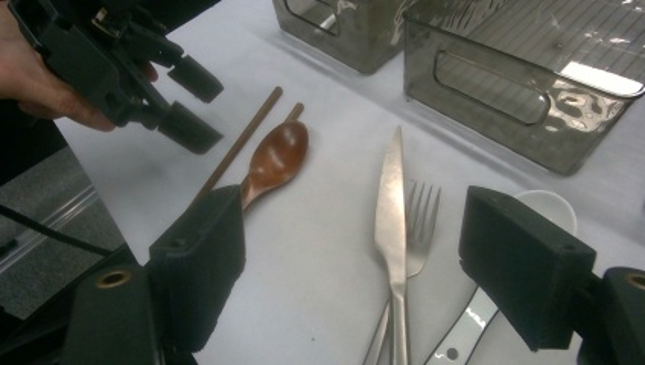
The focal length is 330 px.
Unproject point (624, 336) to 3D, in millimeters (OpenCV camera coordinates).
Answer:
(49, 25, 53)

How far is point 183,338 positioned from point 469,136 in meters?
0.257

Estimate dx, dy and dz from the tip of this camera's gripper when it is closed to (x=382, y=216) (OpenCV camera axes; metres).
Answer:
(0.032, 0.017, 0.113)

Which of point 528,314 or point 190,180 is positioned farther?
point 190,180

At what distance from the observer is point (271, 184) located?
26.4cm

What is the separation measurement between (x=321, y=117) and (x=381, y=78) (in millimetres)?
73

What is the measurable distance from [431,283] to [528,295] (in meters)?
0.147

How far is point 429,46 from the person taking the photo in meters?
0.240

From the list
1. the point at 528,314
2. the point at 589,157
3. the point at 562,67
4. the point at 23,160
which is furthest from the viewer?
the point at 23,160

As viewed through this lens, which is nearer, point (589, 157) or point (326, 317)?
point (326, 317)

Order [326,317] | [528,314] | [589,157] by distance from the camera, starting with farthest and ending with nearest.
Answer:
1. [589,157]
2. [326,317]
3. [528,314]

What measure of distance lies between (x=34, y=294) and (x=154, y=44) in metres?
1.171

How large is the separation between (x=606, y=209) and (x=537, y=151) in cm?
5.5

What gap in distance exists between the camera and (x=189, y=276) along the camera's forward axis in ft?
0.214

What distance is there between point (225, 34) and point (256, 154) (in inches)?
8.81

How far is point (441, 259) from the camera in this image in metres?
0.219

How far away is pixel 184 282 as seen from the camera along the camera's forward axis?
0.065m

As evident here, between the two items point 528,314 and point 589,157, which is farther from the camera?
point 589,157

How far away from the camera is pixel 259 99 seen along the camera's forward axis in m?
0.338

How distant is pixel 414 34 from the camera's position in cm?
24.5

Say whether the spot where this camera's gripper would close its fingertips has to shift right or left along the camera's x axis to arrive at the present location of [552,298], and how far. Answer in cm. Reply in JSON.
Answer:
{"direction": "right", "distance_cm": 3.8}

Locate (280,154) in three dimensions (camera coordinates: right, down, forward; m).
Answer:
(-0.034, -0.023, 0.270)

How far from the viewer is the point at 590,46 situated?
291 millimetres

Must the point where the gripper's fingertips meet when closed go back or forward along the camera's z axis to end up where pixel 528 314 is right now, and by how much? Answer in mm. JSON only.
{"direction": "back", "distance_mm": 40}

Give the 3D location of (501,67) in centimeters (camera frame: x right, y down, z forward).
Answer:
(11.3, -7.3, 20.8)

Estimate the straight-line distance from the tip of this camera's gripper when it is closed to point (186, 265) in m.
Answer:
0.060

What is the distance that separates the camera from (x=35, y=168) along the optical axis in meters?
1.323
